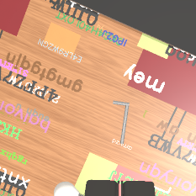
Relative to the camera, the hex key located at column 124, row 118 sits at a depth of sixteen inches.
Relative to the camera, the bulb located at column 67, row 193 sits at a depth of sixteen inches.
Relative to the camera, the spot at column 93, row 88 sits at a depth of sixteen inches.
